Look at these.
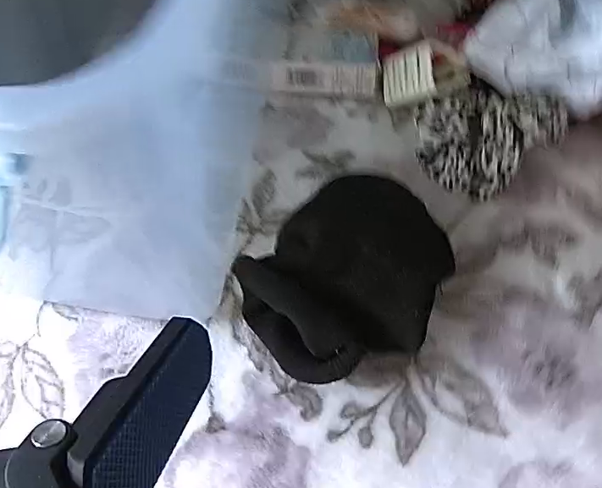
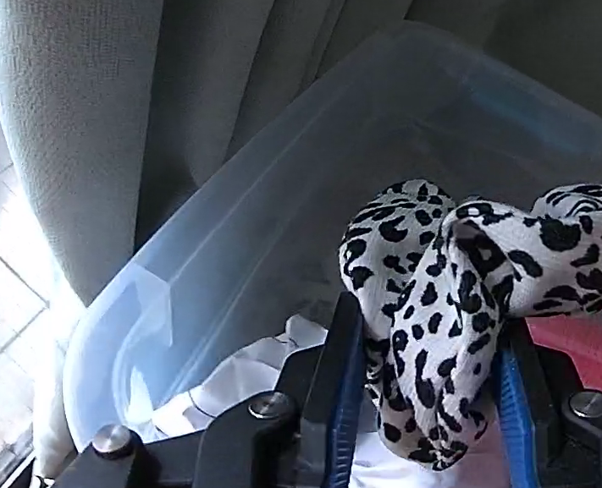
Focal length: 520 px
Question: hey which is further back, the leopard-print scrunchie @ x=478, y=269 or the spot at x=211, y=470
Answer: The leopard-print scrunchie @ x=478, y=269, by depth.

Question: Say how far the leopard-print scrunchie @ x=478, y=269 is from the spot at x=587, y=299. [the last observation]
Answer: roughly 1.1 inches

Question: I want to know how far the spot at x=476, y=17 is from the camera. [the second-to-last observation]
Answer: 13.6 inches from the camera.

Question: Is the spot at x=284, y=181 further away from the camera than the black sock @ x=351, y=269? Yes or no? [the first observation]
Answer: yes

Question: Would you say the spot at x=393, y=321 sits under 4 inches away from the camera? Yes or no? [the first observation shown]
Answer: no

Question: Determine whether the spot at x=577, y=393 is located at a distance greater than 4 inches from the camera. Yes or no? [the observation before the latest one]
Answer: yes

